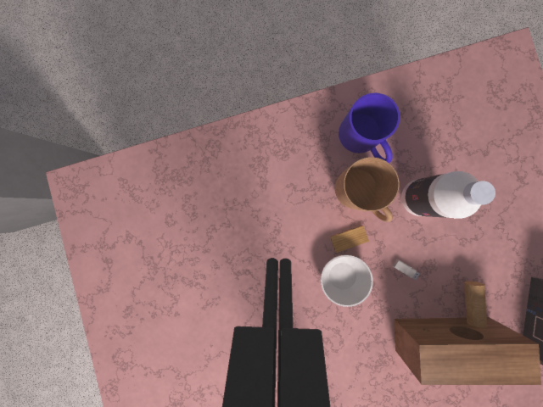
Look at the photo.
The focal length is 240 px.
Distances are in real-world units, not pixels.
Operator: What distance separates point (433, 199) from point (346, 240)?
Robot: ~6.1 in
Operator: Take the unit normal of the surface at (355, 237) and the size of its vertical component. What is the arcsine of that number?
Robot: ~90°
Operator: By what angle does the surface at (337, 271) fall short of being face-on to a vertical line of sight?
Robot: ~0°
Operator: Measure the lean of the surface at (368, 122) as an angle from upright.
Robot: ~89°
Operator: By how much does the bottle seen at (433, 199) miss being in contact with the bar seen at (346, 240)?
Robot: ~3.3 in
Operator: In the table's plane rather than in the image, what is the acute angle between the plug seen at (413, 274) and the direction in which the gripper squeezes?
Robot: ~31°
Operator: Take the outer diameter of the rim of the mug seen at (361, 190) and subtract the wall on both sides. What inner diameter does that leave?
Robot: ~3.2 in
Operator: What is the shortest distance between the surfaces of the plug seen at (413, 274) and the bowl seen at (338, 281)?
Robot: ~2.1 in
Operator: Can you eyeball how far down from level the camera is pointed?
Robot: ~86°
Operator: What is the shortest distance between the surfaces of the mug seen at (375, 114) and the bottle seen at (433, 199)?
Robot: ~2.3 in
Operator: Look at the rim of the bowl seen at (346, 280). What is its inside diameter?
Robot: ~3.3 in
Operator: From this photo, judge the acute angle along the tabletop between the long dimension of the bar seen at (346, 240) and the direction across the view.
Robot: ~20°
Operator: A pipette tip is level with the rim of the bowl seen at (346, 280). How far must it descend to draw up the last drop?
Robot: ~1.2 in
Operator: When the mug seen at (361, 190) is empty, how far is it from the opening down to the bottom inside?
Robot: ~3.3 in
